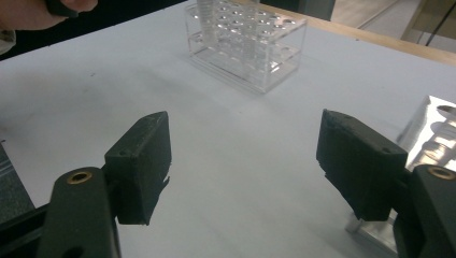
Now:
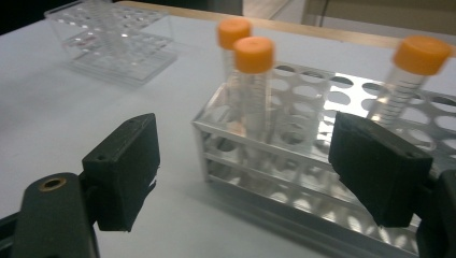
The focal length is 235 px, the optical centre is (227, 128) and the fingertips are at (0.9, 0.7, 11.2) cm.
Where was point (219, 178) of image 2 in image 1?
[367, 232]
